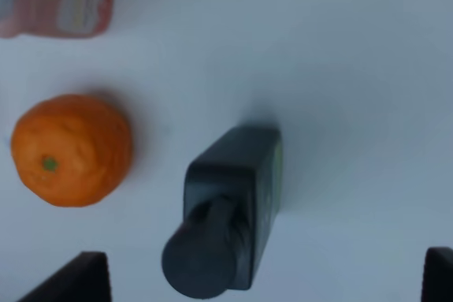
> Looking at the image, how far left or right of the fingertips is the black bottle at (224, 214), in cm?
1.5 centimeters to the left.
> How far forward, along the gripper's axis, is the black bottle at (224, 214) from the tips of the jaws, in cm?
7.3 centimeters.
